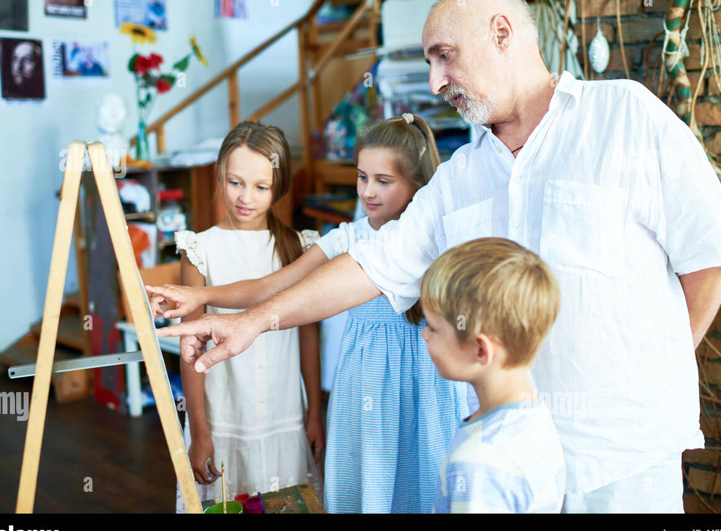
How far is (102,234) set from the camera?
397 cm

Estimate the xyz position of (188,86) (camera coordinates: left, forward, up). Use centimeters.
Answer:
(126, 538, 131)

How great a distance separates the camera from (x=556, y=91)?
1.35m

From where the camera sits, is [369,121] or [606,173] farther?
[369,121]

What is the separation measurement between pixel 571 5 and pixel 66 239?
1840 millimetres

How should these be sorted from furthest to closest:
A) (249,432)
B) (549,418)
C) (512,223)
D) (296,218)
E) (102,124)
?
(296,218) → (102,124) → (249,432) → (512,223) → (549,418)

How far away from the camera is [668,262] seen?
53.9 inches

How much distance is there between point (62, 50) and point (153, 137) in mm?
816

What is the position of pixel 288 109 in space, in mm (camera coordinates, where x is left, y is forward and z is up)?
(606, 6151, 1312)

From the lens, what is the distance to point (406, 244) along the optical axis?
60.5 inches

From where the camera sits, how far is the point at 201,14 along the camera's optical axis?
5423 millimetres

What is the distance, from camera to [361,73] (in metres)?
5.31

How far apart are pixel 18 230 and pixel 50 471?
6.86ft

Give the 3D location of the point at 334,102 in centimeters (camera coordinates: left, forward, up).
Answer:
(20, 565, 126)

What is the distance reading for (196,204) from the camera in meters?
4.60

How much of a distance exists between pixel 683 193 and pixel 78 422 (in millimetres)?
3389

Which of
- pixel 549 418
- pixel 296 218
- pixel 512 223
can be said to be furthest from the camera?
pixel 296 218

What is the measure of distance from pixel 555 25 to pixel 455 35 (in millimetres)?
1232

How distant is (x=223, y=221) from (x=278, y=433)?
59 cm

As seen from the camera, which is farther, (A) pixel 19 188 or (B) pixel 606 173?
(A) pixel 19 188

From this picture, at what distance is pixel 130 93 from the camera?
5043 mm

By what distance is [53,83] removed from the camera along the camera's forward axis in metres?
4.76

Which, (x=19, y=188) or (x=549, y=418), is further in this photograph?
(x=19, y=188)
